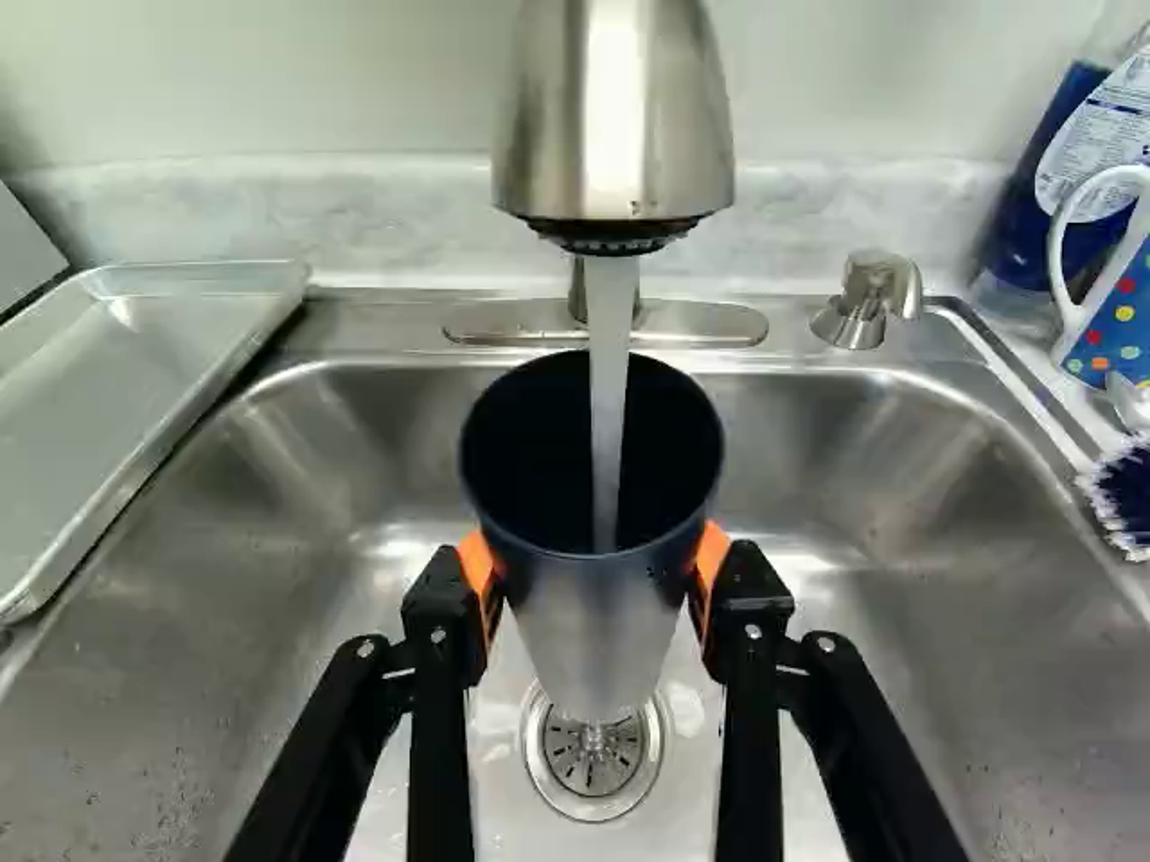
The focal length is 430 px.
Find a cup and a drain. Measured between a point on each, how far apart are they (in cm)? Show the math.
Cup: pixel (525, 480), depth ≈ 15.1 cm
Drain: pixel (593, 771), depth ≈ 33.6 cm
Difference in the image plane ≈ 24.4 cm
Depth difference = 33.6 - 15.1 = 18.5 cm
Straight-line distance = √(difference in the image plane² + depth difference²) = √(24.4² + 18.5²) = 30.6 cm
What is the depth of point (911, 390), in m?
0.308
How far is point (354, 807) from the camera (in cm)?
10.2
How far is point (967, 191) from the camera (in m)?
0.337
